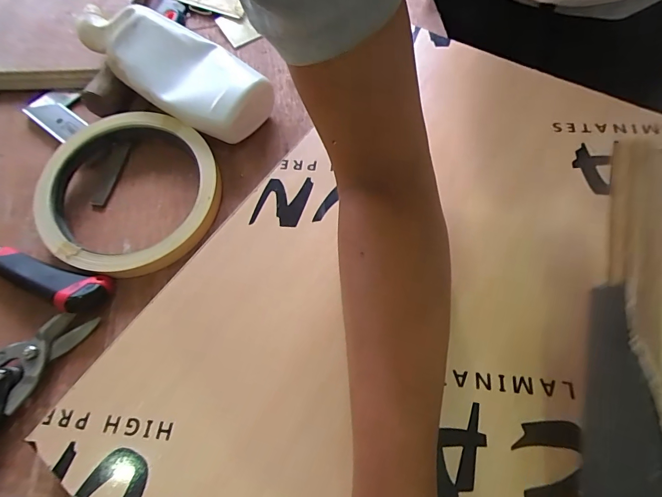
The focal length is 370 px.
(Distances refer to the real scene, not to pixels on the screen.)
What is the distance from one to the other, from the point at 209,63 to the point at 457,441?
43.7cm

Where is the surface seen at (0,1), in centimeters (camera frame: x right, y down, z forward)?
(-46.4, -34.7, 52.6)

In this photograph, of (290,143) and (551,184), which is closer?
(551,184)

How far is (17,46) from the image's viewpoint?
0.49m

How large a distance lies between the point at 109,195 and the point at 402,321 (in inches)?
13.86

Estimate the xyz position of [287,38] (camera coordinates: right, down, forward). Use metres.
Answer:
(-0.026, -0.124, 0.222)

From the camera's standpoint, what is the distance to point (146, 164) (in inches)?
16.62

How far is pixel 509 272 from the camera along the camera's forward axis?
12.60 inches

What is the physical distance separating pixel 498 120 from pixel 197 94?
328 mm

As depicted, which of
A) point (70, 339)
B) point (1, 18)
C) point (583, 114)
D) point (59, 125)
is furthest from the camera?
point (1, 18)

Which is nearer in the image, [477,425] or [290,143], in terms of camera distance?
[477,425]

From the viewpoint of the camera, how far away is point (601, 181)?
1.149 feet

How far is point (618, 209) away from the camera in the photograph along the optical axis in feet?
0.72

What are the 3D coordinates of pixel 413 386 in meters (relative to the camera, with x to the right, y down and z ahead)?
(0.050, 0.084, 0.228)

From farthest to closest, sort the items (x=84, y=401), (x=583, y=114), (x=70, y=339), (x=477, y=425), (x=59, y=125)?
(x=59, y=125)
(x=583, y=114)
(x=70, y=339)
(x=84, y=401)
(x=477, y=425)

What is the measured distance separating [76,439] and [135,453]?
50mm

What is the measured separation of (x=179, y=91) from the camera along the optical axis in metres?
0.41

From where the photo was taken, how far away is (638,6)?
41.8 cm

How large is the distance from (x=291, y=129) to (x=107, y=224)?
22.9 centimetres

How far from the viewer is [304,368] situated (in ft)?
0.99

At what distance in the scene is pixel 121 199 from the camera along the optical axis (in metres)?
0.41

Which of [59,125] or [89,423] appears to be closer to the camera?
[89,423]

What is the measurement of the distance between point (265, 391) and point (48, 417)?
17.3 centimetres
